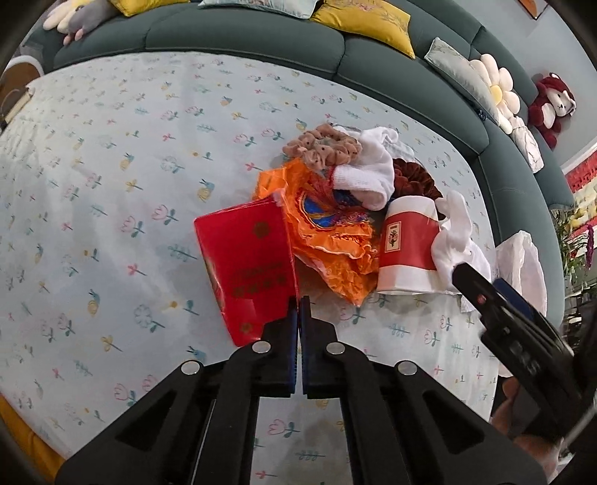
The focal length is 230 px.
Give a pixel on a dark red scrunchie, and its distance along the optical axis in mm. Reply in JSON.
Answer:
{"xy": [414, 179], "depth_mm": 222}

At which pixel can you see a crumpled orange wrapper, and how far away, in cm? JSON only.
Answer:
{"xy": [336, 243], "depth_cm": 16.4}

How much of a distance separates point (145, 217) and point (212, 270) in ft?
0.303

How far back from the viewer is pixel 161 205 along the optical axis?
6.50 inches

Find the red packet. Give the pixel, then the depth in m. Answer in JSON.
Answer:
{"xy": [246, 269], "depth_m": 0.124}

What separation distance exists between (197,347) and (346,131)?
0.799ft

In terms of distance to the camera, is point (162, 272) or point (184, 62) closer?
point (162, 272)

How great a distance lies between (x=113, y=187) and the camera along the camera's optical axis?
15.6 cm

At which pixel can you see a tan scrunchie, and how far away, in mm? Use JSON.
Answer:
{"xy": [321, 147], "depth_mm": 181}

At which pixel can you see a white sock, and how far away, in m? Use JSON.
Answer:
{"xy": [373, 172], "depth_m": 0.195}

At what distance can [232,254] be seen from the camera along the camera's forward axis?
0.121m

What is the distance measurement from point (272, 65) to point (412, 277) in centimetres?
35.7

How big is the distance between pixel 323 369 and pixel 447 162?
38.8 cm

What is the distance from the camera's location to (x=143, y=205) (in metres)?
0.160

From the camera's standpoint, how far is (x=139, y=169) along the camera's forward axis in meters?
0.169

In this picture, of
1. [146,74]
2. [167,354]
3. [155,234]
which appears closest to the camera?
[167,354]

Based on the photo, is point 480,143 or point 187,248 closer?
point 187,248

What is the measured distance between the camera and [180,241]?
160mm

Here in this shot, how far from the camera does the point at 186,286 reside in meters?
0.151

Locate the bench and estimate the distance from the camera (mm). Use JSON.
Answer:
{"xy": [112, 187], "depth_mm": 155}

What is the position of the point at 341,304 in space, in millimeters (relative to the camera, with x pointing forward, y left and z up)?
(178, -34, -49)

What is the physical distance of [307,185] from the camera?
199mm

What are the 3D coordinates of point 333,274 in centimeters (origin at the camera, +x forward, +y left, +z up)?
(16.1, -2.4, -2.2)
